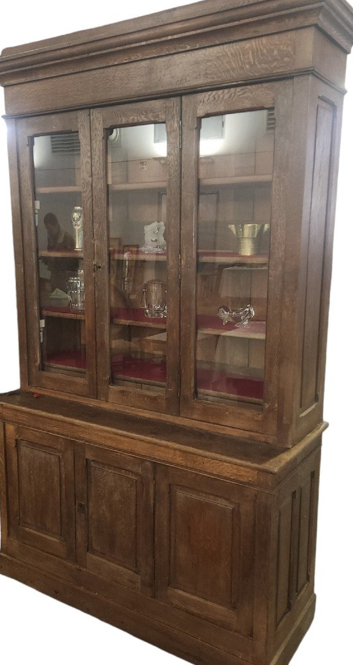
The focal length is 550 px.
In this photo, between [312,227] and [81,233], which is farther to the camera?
[81,233]

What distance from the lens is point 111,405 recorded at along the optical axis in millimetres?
2630

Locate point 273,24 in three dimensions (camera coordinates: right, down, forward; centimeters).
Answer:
(34, -108, 197)

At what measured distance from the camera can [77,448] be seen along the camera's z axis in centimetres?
261

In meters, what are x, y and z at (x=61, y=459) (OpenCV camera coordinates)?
(-0.56, 0.62, 2.68)

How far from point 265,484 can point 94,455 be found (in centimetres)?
87

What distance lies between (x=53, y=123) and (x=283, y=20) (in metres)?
1.15

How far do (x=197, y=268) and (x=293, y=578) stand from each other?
1.40m

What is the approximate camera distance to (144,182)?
8.03 ft

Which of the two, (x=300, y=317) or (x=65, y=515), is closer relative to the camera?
(x=300, y=317)

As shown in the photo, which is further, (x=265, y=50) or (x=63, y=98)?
(x=63, y=98)

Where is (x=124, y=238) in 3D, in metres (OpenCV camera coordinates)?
(-0.24, -0.43, 2.55)

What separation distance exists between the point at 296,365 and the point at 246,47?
1.19 metres

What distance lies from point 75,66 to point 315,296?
1.45m

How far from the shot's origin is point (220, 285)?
2.32m

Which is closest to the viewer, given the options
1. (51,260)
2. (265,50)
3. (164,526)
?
(265,50)

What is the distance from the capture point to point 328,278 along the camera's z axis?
7.71 feet

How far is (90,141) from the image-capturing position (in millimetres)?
2502

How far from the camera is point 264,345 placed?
224 centimetres

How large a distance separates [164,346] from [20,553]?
1.41m

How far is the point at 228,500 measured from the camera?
7.15 ft

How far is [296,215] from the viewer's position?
2.03 meters

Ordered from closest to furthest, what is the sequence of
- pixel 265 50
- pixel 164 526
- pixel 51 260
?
pixel 265 50 < pixel 164 526 < pixel 51 260
